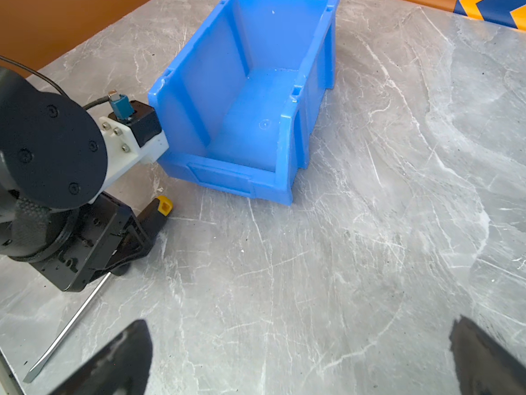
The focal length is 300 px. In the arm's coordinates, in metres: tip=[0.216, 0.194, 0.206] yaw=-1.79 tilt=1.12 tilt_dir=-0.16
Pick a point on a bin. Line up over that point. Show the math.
Bin: pixel (207, 59)
Where the gripper would land: (325, 379)
Offset right in the image ≈ -0.125 m
Offset up in the image ≈ 0.300 m
Image right, in the arm's axes = (cos(yaw), sin(yaw)) = (cos(-1.79), sin(-1.79)) = (-0.217, -0.976)
Image up, in the arm's axes = (-sin(yaw), cos(yaw)) = (0.976, -0.217)
Move = offset right * image right + offset up * image up = -0.125 * (-0.217, -0.976) + 0.300 * (0.976, -0.217) = (0.320, 0.057) m
New position = tip + move = (0.216, 0.194) + (0.320, 0.057) = (0.536, 0.251) m
Distance to move = sqrt(0.320^2 + 0.057^2) = 0.325 m
Lined up already (within 0.02 m)? 0.325 >= 0.02, so no
